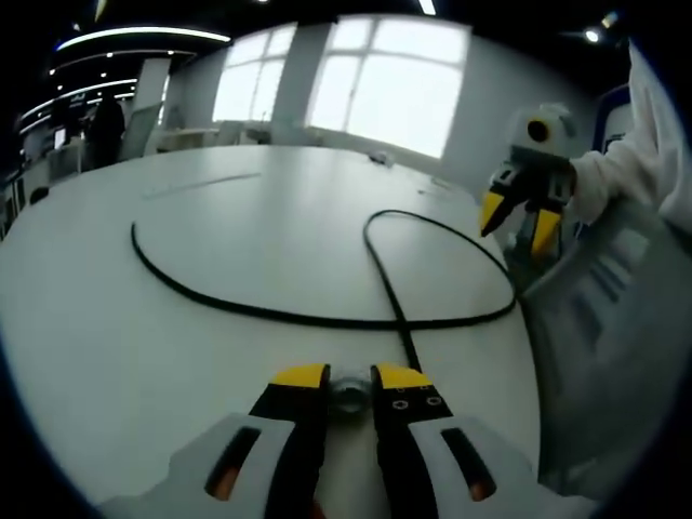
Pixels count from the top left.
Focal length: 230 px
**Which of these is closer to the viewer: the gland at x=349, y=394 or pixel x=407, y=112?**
gland at x=349, y=394

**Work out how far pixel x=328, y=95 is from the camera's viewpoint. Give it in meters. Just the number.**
2.257

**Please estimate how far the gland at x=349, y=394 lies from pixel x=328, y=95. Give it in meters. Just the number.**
3.012

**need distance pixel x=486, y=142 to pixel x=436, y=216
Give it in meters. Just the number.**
1.975

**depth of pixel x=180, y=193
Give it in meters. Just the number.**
0.308

